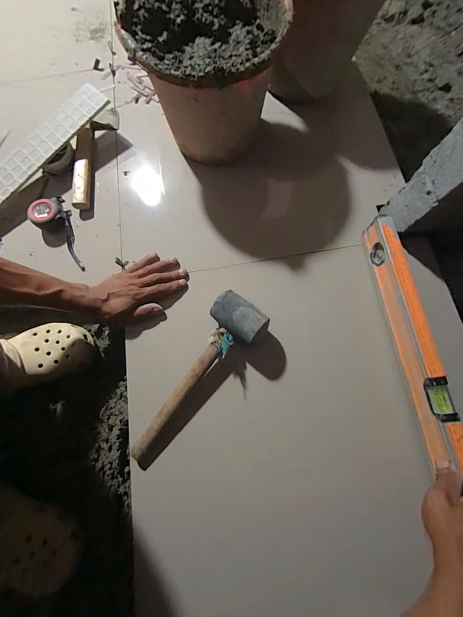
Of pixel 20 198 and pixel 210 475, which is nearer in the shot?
pixel 210 475

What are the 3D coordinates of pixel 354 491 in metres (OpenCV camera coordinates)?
(0.216, 0.322, 0.410)

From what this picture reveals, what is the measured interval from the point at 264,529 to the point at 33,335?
561 millimetres

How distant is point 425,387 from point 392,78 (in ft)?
2.651

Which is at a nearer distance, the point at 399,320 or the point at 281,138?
the point at 399,320

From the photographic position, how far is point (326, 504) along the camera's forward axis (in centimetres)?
41.4

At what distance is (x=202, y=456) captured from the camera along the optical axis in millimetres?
509

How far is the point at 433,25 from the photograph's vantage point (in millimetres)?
637

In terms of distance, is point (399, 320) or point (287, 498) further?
point (287, 498)

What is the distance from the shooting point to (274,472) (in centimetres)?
47.8

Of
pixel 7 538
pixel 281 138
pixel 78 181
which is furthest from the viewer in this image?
pixel 281 138

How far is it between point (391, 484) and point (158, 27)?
32.93 inches

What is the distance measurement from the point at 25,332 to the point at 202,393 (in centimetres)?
37.0

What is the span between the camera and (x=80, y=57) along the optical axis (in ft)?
1.969

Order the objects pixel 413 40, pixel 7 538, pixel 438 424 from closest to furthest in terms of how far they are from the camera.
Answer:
pixel 438 424 < pixel 7 538 < pixel 413 40

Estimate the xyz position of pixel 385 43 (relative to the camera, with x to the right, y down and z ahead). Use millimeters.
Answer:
(434, -748, 657)

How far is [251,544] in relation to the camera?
1.329 feet

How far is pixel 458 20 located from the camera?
62.3cm

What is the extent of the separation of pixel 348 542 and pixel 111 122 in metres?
0.936

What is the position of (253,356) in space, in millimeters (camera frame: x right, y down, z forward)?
(39, 85, 417)

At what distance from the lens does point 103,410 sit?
1.451ft

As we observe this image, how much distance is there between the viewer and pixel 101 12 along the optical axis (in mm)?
657

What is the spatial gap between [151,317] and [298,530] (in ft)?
1.483
